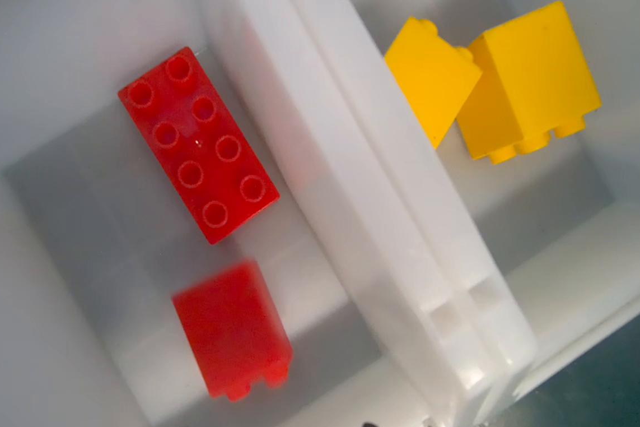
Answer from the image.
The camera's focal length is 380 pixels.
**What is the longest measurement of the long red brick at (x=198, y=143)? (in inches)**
2.5

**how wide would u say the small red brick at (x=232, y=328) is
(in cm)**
3.4

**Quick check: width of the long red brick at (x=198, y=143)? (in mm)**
31

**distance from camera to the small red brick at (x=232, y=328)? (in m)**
0.139

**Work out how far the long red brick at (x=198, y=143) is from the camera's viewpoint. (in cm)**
13.9

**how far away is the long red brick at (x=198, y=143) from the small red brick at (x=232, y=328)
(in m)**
0.065

